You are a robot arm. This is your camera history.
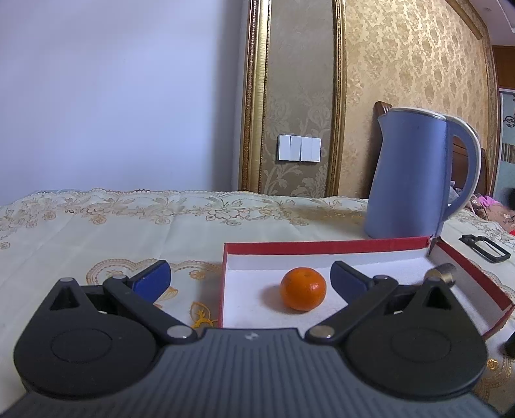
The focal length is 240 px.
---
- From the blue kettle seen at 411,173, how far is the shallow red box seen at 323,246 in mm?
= 194
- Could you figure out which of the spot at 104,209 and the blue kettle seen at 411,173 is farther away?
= spot at 104,209
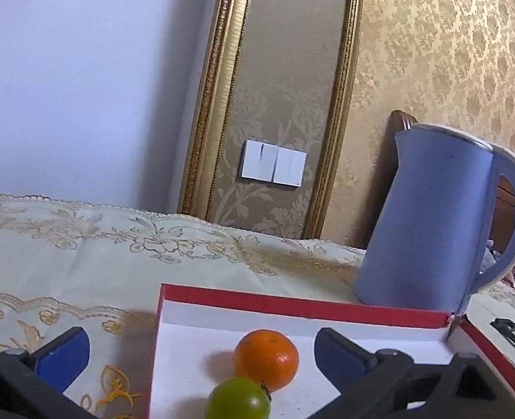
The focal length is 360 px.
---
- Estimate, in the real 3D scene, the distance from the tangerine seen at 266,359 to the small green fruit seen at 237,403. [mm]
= 48
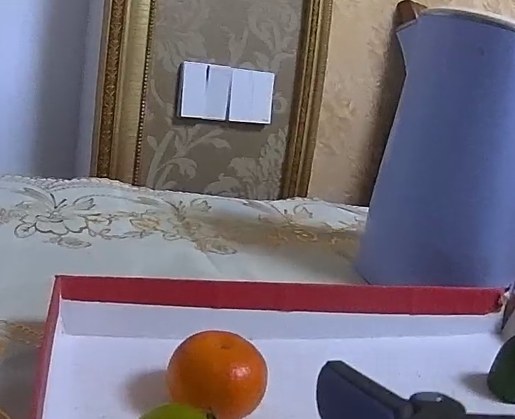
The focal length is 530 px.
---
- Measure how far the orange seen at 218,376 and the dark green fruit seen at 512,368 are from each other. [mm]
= 184
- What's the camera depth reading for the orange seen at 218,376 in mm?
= 214
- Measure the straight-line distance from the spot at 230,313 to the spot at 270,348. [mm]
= 31
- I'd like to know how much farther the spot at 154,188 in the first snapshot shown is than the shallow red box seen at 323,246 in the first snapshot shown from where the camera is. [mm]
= 529
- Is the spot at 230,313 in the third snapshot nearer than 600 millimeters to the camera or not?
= Yes
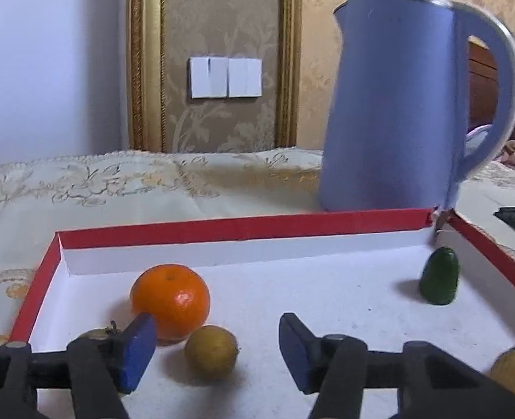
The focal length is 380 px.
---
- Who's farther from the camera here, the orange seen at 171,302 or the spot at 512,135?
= spot at 512,135
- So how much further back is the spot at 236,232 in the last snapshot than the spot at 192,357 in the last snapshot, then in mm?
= 106
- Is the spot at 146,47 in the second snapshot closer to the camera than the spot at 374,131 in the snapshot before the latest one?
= Yes
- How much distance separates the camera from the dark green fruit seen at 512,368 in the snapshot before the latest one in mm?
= 279
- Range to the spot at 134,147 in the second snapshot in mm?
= 827
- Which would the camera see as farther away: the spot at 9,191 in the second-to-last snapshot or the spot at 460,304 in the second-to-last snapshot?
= spot at 9,191 in the second-to-last snapshot
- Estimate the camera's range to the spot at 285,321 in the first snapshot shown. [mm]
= 204
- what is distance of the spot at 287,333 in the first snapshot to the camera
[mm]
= 61
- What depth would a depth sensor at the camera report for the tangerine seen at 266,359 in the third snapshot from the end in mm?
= 216
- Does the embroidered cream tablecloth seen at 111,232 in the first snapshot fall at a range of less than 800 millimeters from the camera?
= Yes
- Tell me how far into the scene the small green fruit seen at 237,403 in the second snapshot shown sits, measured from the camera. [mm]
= 171
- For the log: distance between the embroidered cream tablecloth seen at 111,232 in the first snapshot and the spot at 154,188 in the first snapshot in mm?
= 517
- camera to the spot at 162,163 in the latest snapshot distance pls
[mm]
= 507
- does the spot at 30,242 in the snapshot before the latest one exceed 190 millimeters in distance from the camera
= Yes
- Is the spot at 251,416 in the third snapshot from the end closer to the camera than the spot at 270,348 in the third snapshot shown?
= Yes
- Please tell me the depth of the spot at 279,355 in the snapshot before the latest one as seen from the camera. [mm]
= 290
